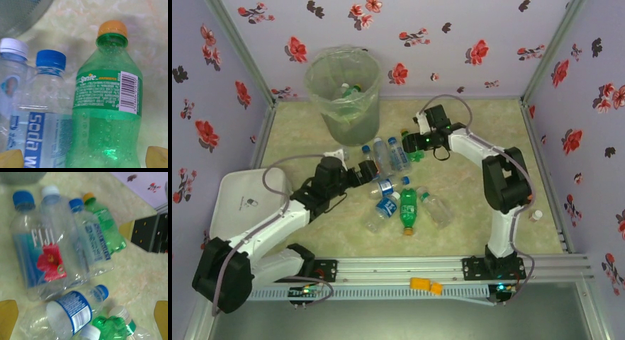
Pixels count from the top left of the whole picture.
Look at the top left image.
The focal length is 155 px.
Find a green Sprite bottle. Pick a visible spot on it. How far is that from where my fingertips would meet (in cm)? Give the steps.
Where the fingertips would meet: pixel (84, 155), depth ~ 9.3 cm
Green Sprite bottle: pixel (107, 119), depth ~ 11.2 cm
Ahead = object depth - fingertip depth = 11.2 - 9.3 = 1.9 cm
Right of the fingertips ~ 1.7 cm
Down from the fingertips ~ -1.9 cm
Straight-line distance = sqrt(ahead**2 + right**2 + down**2) = sqrt(1.9**2 + 1.7**2 + (-1.9)**2) = 3.2 cm
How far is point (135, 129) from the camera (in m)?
0.119
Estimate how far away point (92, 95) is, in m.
0.118
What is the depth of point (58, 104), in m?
0.143
